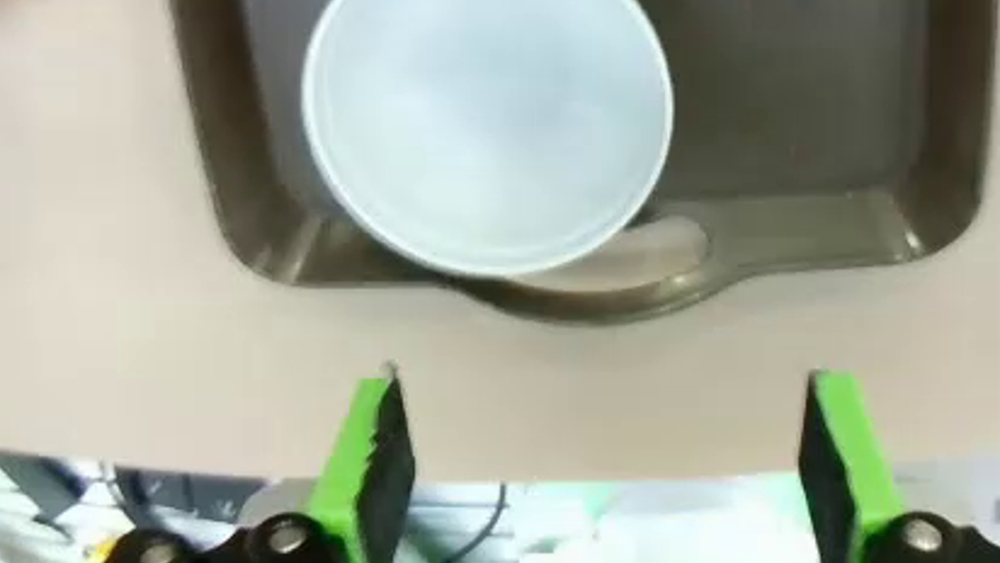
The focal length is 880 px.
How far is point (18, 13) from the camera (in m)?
0.312
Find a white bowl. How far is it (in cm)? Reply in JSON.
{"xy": [489, 98], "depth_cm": 30.9}
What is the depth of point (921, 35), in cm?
30.4
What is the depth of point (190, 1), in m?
0.286
